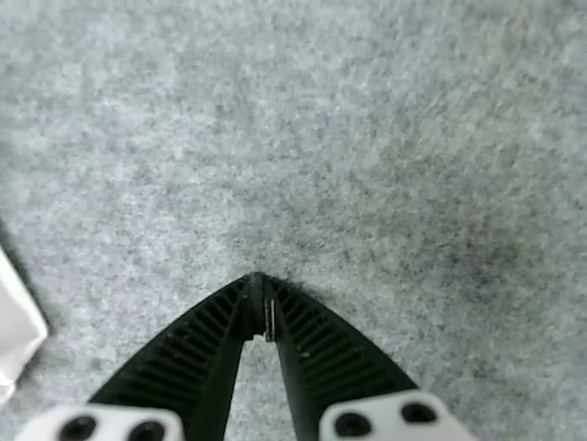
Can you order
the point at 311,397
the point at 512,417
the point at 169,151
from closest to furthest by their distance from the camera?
1. the point at 311,397
2. the point at 169,151
3. the point at 512,417

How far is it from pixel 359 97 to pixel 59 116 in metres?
0.07

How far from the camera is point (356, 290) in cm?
11.5

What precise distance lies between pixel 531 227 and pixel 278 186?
6.6cm

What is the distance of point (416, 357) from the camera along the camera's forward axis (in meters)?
0.12

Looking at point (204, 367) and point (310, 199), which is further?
point (310, 199)

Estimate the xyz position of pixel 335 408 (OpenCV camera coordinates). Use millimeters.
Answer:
(9, 33, 73)

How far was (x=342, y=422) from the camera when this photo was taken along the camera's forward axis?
71 mm

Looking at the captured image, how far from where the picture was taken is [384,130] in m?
0.10

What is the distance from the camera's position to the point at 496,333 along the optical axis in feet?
0.39

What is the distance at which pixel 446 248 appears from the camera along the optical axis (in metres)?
0.11

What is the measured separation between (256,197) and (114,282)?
0.154 feet

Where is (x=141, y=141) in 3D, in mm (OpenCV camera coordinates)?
(-35, -18, 103)

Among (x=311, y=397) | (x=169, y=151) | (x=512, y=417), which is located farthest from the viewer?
(x=512, y=417)

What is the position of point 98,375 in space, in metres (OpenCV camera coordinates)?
(-0.055, 0.048, 0.126)

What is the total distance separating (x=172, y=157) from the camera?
0.10 m

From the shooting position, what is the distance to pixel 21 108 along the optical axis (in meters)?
0.10

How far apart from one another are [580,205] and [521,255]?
19mm

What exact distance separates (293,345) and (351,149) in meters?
0.05

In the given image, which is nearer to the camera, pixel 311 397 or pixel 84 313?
pixel 311 397

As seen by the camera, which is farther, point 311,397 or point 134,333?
point 134,333

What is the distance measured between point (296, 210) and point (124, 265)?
4.9 centimetres

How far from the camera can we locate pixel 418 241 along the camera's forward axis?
0.11 meters
